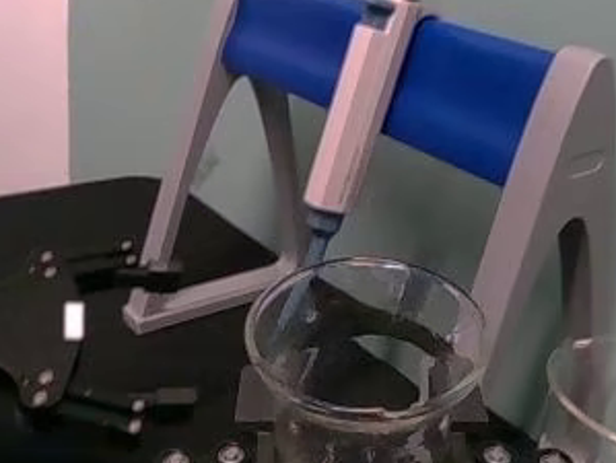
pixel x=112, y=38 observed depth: 96.1 cm
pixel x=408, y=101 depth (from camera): 43.4 cm
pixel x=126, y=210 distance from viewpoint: 80.4 cm
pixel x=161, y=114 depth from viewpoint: 89.2 cm
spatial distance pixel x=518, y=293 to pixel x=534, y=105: 8.7 cm
